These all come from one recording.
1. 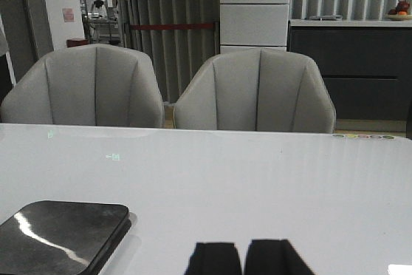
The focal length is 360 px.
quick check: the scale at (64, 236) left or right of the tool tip left
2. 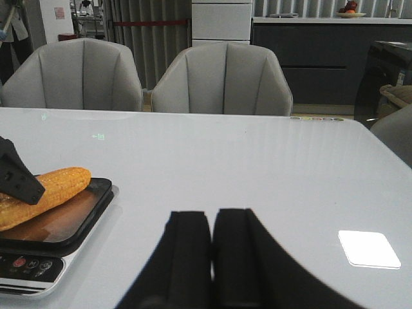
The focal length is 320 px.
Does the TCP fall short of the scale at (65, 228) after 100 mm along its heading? Yep
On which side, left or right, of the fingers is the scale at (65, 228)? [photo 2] left
